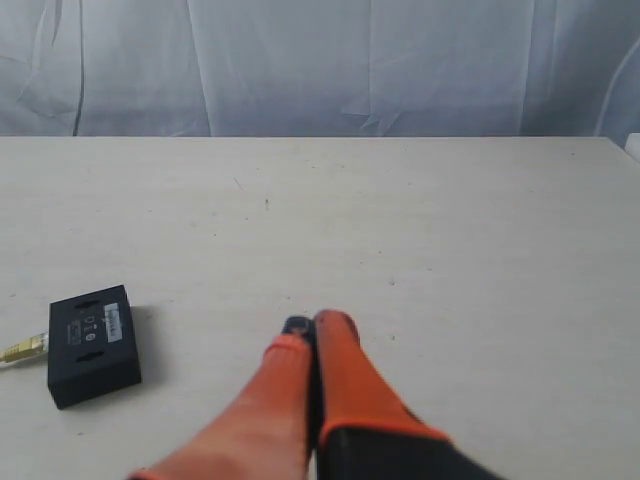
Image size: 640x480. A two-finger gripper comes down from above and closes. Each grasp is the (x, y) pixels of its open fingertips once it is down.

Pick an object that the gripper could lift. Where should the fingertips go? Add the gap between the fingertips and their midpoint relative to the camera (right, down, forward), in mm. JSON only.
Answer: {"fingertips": [[38, 387], [148, 316]], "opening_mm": 83, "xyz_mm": [-154, 89, 345]}

